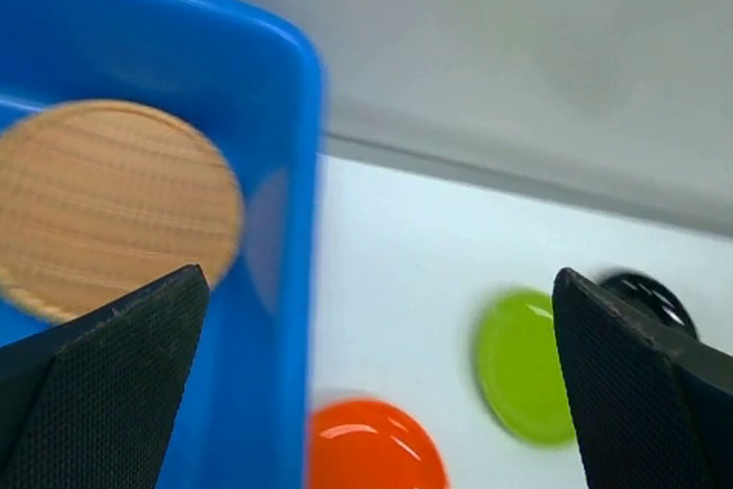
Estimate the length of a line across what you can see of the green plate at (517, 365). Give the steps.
Physical size: about 13.9 cm
Opposite edges: (505, 294), (532, 442)
Size in the image = sqrt((532 - 505)^2 + (442 - 294)^2) = 150 px
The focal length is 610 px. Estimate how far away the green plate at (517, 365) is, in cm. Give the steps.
Depth = focal length * physical size / size in the image = 610 * 13.9 / 150 = 56.5 cm
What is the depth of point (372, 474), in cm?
47.0
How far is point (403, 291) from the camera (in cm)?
56.1
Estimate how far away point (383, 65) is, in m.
0.511
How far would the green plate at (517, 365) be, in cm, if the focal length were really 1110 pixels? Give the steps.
Depth = focal length * physical size / size in the image = 1110 * 13.9 / 150 = 102.9 cm
